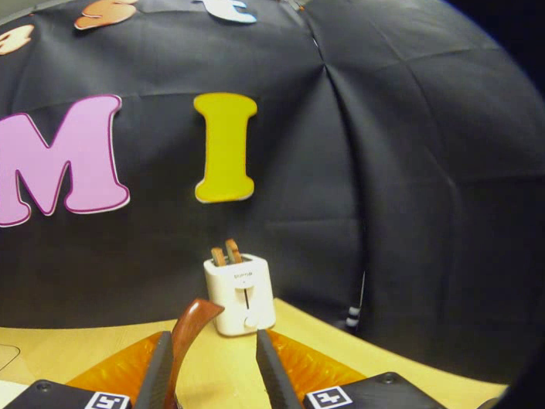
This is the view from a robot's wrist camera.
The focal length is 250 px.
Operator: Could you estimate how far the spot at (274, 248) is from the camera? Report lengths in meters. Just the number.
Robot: 0.65
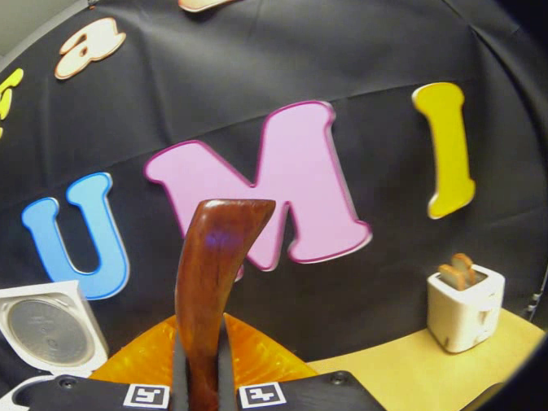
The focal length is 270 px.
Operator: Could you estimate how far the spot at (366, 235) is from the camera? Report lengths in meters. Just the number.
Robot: 0.48
